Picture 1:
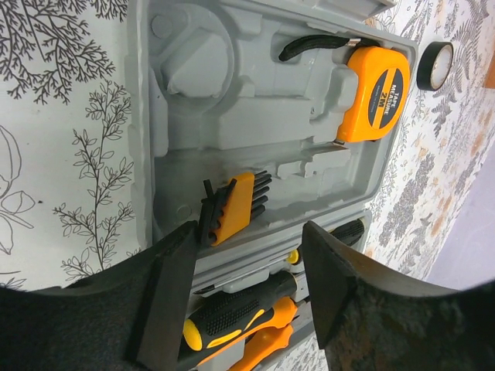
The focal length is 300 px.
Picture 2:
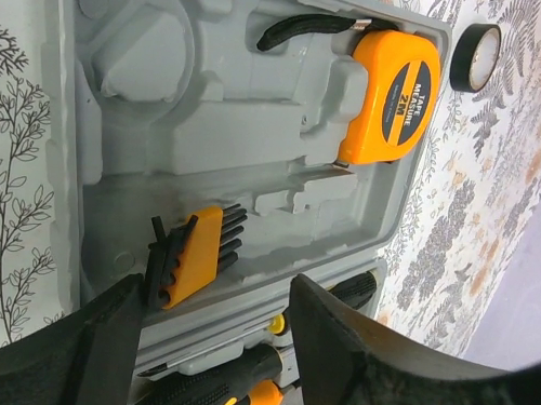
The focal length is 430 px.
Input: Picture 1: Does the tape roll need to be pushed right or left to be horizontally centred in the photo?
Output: left
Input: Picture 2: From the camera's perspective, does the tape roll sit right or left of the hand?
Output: right
